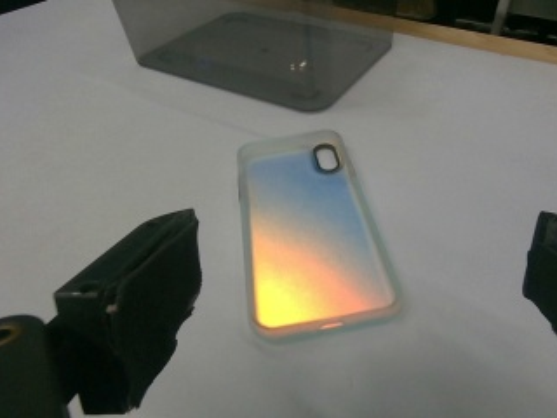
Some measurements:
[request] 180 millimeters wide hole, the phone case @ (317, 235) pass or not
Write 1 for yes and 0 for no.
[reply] 1
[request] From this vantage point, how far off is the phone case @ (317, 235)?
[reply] Around 219 millimeters.
